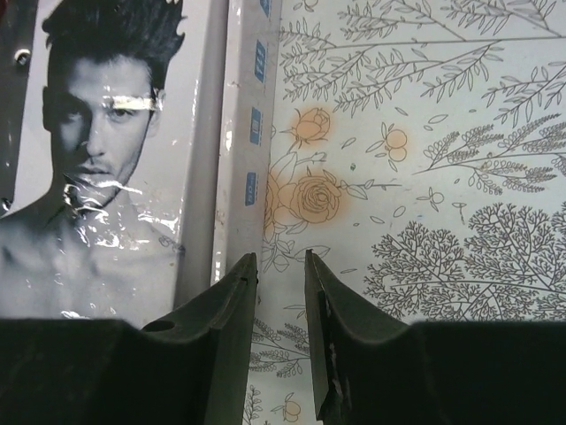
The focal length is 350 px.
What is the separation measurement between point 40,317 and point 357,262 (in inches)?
5.72

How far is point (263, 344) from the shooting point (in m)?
0.208

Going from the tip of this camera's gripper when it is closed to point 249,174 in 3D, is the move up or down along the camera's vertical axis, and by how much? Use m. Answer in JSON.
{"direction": "up", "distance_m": 0.038}

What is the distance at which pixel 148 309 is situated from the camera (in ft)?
0.386

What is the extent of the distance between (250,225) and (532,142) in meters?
0.141

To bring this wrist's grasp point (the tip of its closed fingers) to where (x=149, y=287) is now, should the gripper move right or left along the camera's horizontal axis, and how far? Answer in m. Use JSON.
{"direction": "left", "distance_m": 0.044}

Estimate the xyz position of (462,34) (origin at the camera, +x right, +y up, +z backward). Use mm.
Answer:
(87, 88, -168)

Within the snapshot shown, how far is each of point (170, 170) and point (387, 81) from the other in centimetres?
12.2

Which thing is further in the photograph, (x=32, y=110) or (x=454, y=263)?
(x=454, y=263)

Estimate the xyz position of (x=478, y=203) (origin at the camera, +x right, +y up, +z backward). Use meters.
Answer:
(0.098, 0.007, -0.173)

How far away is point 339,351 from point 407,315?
5.58 inches

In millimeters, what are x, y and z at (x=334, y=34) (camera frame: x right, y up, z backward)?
(27, 95, -181)

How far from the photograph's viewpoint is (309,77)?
0.186m

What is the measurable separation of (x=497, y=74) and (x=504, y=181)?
52 mm

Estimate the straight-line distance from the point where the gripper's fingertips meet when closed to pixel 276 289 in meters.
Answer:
0.059

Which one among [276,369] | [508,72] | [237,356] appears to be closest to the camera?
[237,356]

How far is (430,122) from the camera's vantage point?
0.175 m

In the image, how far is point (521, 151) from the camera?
16.7 cm

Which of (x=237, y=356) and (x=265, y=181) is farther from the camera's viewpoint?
(x=265, y=181)

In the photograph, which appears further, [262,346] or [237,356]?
[262,346]

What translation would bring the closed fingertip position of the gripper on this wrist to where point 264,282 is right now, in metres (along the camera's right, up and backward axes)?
(-0.009, -0.019, -0.055)

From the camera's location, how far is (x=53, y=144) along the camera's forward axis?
0.128m

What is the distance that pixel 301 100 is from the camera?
0.189m

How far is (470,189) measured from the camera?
6.84 inches

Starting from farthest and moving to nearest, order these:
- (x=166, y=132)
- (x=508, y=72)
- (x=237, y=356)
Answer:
(x=508, y=72)
(x=166, y=132)
(x=237, y=356)

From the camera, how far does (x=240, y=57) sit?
0.134 m

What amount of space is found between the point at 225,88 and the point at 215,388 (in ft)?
0.353
